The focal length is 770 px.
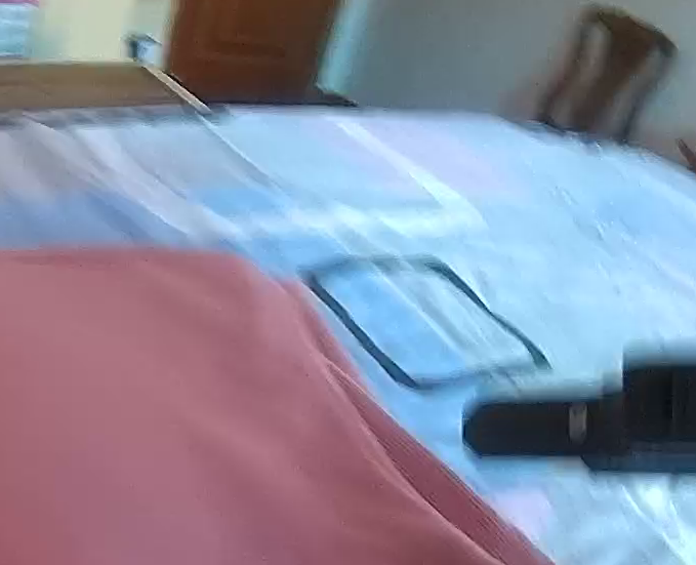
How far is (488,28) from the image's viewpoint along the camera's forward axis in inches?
117.31

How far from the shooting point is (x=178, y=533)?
19.4 cm

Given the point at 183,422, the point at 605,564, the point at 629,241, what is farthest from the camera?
the point at 629,241

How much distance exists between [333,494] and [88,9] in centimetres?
252.2

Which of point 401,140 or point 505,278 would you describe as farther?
point 401,140

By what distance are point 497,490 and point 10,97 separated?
1.658 metres

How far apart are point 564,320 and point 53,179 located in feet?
0.998

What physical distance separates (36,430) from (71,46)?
2.492m

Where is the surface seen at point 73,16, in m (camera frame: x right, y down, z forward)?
(-0.900, -0.925, 2.343)

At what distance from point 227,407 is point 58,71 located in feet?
6.177

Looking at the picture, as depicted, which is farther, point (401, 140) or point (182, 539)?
point (401, 140)

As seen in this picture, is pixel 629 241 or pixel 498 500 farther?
pixel 629 241

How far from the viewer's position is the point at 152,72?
198.3 centimetres

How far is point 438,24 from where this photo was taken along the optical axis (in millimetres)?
3198

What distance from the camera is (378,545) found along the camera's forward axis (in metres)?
0.202

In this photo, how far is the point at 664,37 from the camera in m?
2.322

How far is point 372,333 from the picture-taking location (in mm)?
360

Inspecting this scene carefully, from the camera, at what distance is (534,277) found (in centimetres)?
47.1

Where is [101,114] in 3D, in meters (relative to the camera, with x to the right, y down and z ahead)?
(-0.173, -0.126, 0.520)

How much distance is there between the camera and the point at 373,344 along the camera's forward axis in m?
0.353

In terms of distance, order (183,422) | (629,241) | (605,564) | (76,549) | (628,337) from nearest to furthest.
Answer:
(76,549) → (183,422) → (605,564) → (628,337) → (629,241)

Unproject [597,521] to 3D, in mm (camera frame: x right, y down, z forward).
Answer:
(102, 94, 286)
